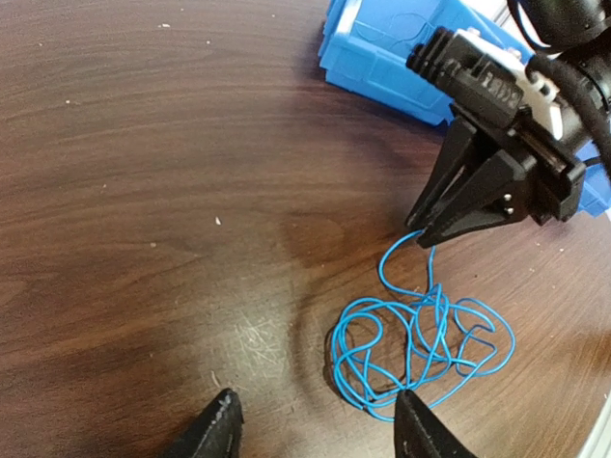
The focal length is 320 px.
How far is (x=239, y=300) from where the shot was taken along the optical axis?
159 mm

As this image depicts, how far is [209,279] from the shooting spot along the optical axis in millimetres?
159

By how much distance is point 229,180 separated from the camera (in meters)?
0.19

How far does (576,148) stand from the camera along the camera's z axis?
0.15 m

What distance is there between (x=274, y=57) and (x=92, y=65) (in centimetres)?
16.9

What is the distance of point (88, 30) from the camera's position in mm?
229

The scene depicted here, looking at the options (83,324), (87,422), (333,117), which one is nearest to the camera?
(87,422)

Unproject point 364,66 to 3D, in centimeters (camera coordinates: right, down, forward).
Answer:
(4.9, -13.9, 25.1)

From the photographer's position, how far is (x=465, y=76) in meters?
0.10

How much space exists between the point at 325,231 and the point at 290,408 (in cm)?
10.5

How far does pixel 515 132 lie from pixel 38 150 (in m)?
0.29

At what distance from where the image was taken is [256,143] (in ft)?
0.71

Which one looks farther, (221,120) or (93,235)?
(221,120)

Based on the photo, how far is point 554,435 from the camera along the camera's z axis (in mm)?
173

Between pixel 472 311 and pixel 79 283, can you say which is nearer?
pixel 79 283

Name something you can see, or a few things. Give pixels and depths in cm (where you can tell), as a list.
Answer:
- blue cable [422, 342]
- table [142, 190]: 17.0 cm

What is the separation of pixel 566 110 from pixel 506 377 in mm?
184

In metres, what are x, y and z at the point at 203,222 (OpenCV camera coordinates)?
(-0.057, -0.004, 0.174)
